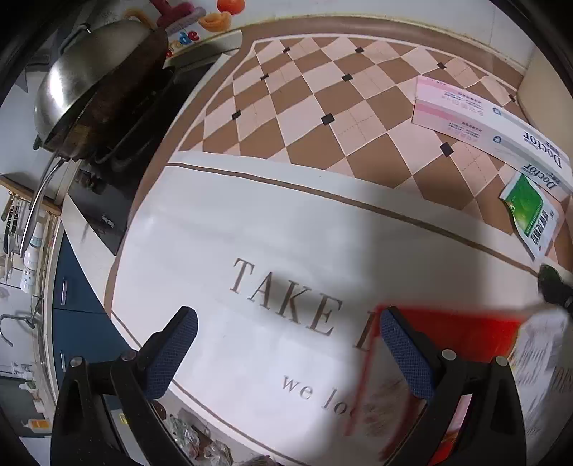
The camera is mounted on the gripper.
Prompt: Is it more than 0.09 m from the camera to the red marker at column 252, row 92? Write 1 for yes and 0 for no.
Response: The camera can't see the red marker from here.

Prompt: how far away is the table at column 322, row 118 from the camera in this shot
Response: Estimated at 0.21 m.

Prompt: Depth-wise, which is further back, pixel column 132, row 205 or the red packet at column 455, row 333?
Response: Pixel column 132, row 205 is the more distant one.

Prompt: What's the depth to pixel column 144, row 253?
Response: The camera is 0.24 m from pixel column 144, row 253.

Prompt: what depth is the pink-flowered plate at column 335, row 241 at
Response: I can't answer that: there isn't a pink-flowered plate in the photo.

